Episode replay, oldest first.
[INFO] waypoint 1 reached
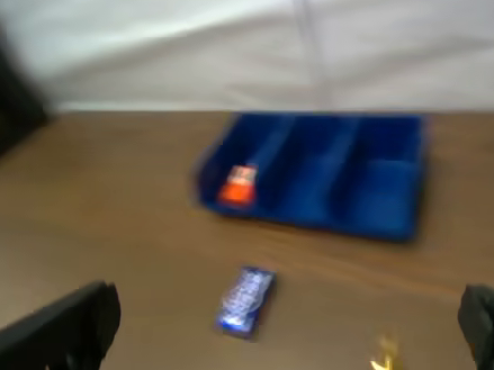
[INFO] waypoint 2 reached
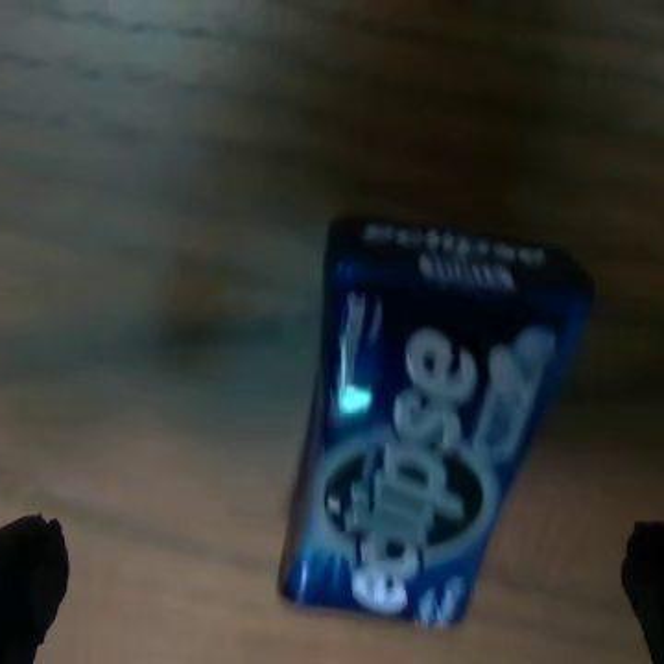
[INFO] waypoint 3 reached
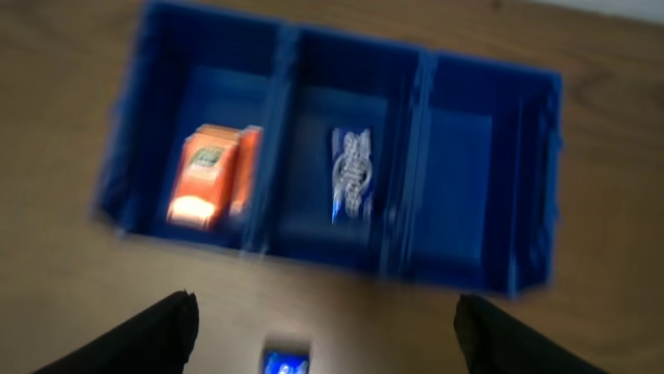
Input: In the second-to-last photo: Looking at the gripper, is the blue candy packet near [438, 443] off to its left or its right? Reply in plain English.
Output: Pretty sure it's right.
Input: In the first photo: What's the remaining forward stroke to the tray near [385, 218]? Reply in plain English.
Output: The tray near [385, 218]: 31.1 centimetres.
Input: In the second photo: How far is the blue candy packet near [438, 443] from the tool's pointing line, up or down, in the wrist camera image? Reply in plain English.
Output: Target offset 1.6 centimetres up.
